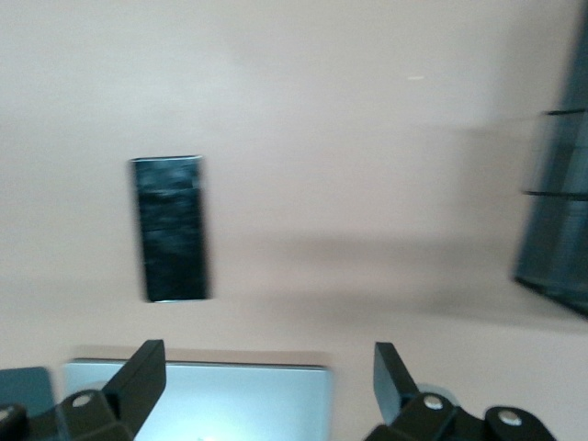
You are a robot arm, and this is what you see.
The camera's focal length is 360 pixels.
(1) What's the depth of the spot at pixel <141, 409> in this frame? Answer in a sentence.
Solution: The distance between the lens and the spot at pixel <141, 409> is 126 mm.
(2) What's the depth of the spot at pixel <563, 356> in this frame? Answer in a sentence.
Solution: The distance between the lens and the spot at pixel <563, 356> is 436 mm.
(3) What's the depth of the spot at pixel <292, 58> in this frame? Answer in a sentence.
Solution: The distance between the lens and the spot at pixel <292, 58> is 368 mm.
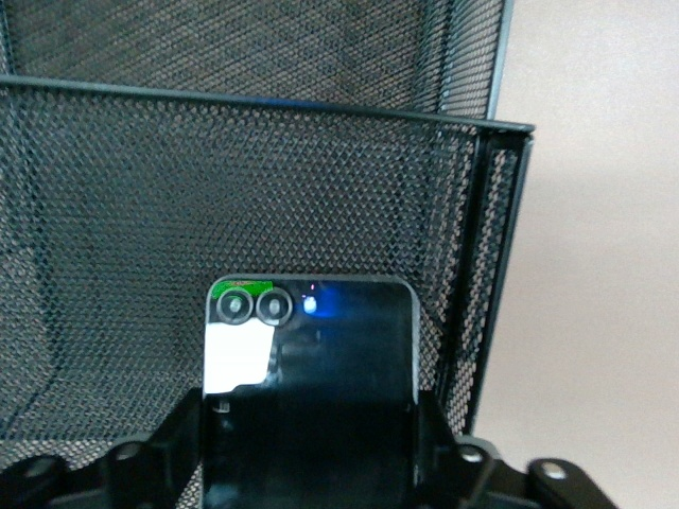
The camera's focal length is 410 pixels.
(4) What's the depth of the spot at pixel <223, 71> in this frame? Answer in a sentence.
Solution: The distance between the lens and the spot at pixel <223, 71> is 247 mm.
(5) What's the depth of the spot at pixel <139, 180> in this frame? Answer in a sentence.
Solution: The distance between the lens and the spot at pixel <139, 180> is 259 mm.
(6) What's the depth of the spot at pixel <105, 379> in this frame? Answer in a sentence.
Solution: The distance between the lens and the spot at pixel <105, 379> is 288 mm.
